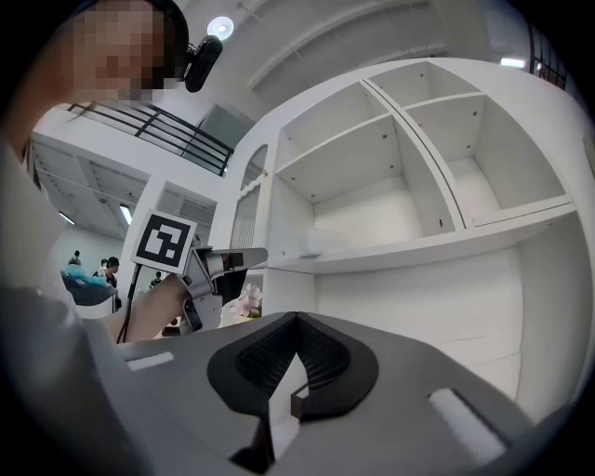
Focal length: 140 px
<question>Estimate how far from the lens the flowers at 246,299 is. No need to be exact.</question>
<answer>approx. 43 centimetres</answer>
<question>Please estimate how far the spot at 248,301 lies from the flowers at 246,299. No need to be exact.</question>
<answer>approx. 1 centimetre</answer>
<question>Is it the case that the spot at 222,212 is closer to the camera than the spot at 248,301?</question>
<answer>nope</answer>
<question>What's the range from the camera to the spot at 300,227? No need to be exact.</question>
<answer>approx. 52 centimetres</answer>
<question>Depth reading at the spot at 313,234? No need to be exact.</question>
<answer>approx. 26 centimetres</answer>
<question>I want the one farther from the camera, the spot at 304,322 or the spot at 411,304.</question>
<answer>the spot at 411,304</answer>
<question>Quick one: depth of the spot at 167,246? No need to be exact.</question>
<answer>approx. 12 centimetres</answer>
